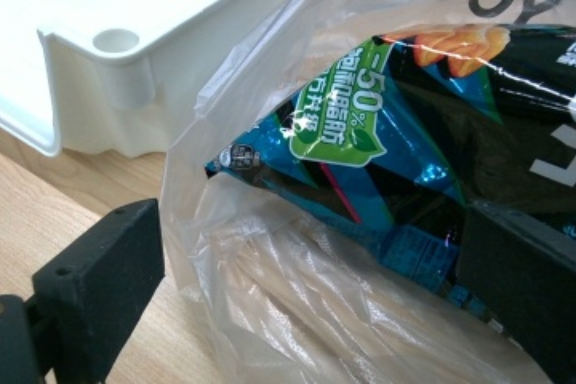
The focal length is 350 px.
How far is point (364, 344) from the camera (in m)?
0.15
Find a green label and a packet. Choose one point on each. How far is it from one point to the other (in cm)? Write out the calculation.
Green label: pixel (340, 103), depth ≈ 13.2 cm
Packet: pixel (460, 114), depth ≈ 11.5 cm
Gap in the image plane ≈ 3.8 cm
Depth gap = 13.2 - 11.5 = 1.7 cm
Distance = sqrt(gap in the image plane^2 + depth gap^2) = sqrt(3.8^2 + 1.7^2) = 4.2 cm
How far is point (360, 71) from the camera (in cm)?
13.0
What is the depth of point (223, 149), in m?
0.16
